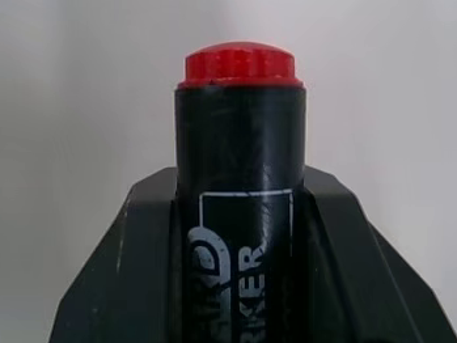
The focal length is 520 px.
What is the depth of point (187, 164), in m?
0.074
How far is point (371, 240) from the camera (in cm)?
6.6
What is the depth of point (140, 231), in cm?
6.8
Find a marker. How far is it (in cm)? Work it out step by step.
Pixel: (241, 92)
Opposite edges: (183, 249), (295, 249)
Apparent size = 295 - 183 = 112 px
Real size ≈ 1.6 cm
Distance from the camera = focal length * real size / apparent size = 520 * 1.6 / 112 = 7.4 cm
